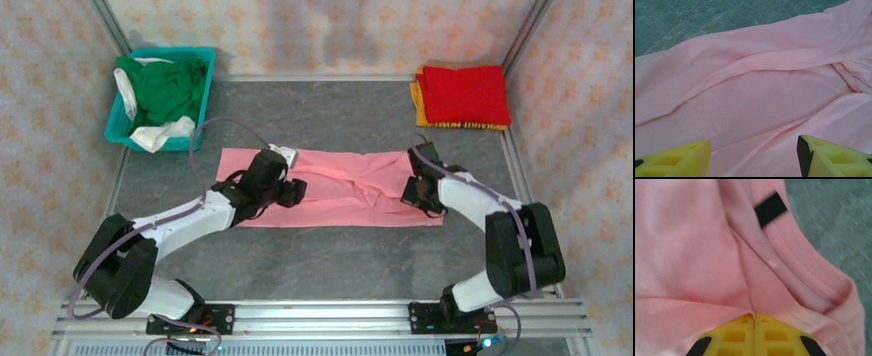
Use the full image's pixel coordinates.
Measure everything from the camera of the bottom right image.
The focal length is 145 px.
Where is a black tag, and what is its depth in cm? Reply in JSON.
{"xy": [770, 208], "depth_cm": 10.3}
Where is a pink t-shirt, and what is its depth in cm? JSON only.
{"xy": [690, 253], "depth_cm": 10.7}
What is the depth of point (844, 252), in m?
0.107
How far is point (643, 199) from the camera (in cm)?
10.0
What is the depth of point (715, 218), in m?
0.102
